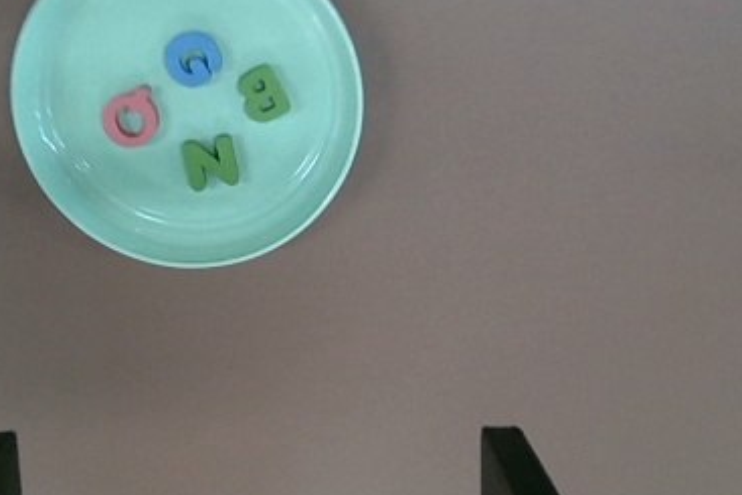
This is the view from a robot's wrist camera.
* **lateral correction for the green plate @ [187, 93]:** Left
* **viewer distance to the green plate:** 45.9 cm
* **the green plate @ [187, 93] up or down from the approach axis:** Up
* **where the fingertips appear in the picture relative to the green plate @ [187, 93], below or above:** Below
